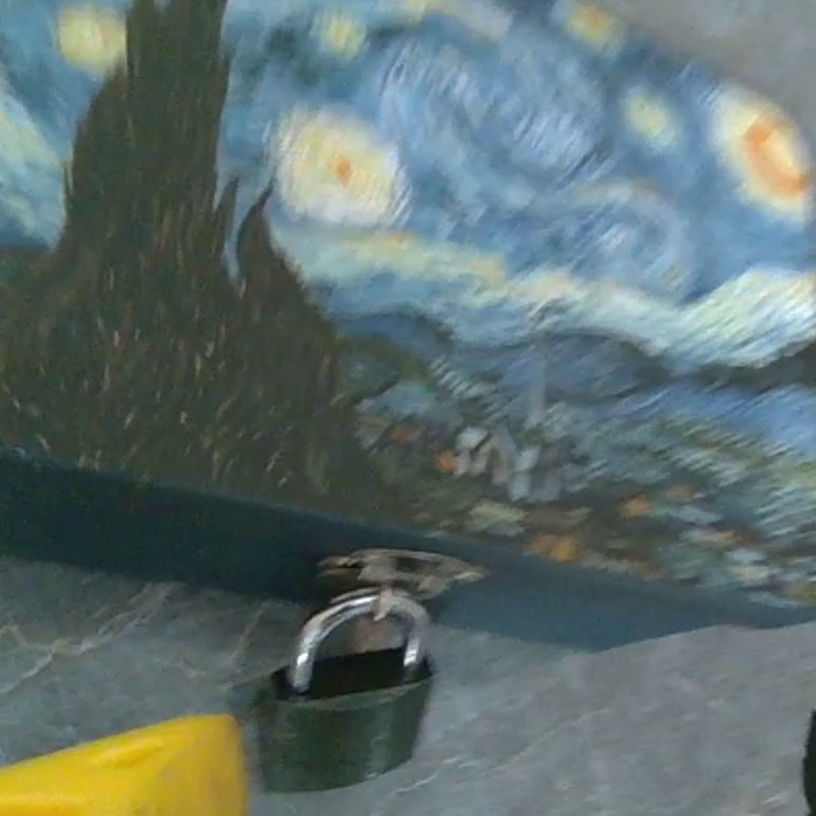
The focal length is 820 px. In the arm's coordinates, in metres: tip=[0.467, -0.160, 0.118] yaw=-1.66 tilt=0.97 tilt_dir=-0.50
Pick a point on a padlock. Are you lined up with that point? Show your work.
Padlock: at (338, 717)
Going straight down, the gripper lands at: (313, 774)
Error right in the picture ~ 0.000 m
Error up in the picture ~ 0.010 m
Picture right, in the arm's axes = (cos(yaw), sin(yaw)) = (cos(-1.66), sin(-1.66)) = (-0.089, -0.996)
Picture up, in the arm's axes = (-sin(yaw), cos(yaw)) = (0.996, -0.089)
Move = error right * picture right + error up * picture up = 0.000 * (-0.089, -0.996) + 0.010 * (0.996, -0.089) = (0.010, -0.001) m
New position = tip + move = (0.467, -0.160) + (0.010, -0.001) = (0.477, -0.161) m
Length of the move = sqrt(0.010**2 + (-0.001)**2) = 0.010 m
Lined up (within 0.02 m)? 0.010 < 0.02, so yes
